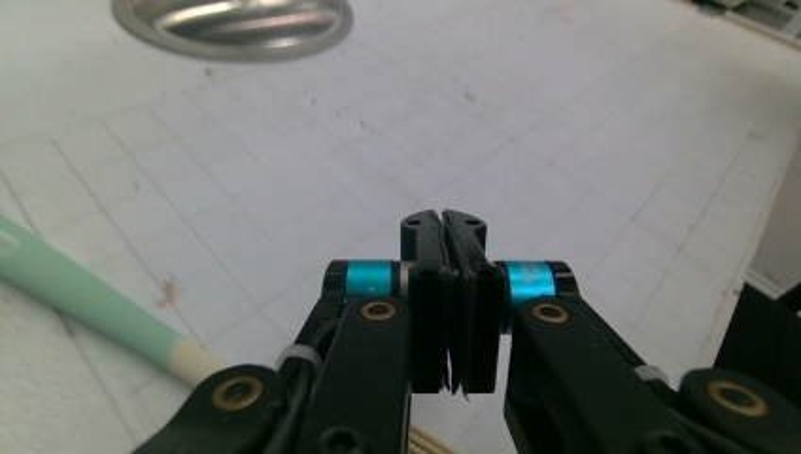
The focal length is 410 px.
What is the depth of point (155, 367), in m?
0.119
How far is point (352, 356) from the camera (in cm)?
5.8
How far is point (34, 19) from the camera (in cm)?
22.6
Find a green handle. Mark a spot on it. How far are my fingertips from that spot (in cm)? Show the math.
Where the fingertips would meet: at (435, 254), depth ≈ 11.4 cm
Green handle: at (85, 303), depth ≈ 12.7 cm
Forward = object depth - fingertip depth = 12.7 - 11.4 = 1.3 cm
Right of the fingertips ≈ -10.8 cm
Down from the fingertips ≈ 1.6 cm
Distance = sqrt(forward^2 + right^2 + down^2) = sqrt(1.3^2 + (-10.8)^2 + 1.6^2) = 11.0 cm
